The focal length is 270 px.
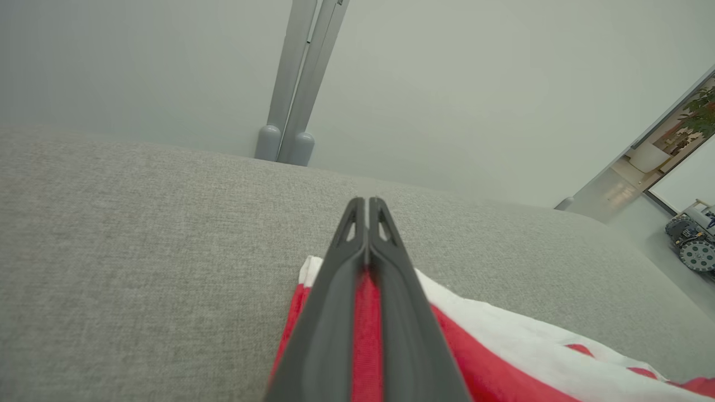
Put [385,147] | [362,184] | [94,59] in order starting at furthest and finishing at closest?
[385,147] > [94,59] > [362,184]

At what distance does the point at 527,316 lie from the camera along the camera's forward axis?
199 mm

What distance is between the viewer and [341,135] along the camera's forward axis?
557mm

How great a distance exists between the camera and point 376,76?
487 millimetres

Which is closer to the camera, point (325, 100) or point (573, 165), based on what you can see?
point (325, 100)

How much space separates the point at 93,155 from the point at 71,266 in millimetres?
91

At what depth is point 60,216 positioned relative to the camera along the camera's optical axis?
0.421 ft

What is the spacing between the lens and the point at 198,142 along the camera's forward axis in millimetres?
496

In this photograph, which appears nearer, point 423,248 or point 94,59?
point 423,248

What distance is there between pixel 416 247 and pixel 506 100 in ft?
1.712

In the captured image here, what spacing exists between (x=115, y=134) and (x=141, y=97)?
0.293 feet

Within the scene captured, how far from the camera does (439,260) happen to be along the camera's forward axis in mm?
212

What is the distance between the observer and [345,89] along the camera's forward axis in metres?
0.492

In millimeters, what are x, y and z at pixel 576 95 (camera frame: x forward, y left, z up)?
(623, -513, 227)

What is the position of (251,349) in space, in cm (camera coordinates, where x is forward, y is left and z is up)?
(11.8, 4.6, -6.8)

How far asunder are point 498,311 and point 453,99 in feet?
1.558

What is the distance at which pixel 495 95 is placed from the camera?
571mm

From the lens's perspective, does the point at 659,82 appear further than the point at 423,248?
Yes

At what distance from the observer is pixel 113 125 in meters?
0.439

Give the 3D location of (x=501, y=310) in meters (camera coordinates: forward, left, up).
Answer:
(0.179, -0.096, -0.078)

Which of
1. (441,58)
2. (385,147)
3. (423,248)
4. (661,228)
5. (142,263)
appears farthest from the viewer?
(661,228)

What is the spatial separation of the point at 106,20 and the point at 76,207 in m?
0.370

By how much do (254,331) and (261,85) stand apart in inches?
16.79
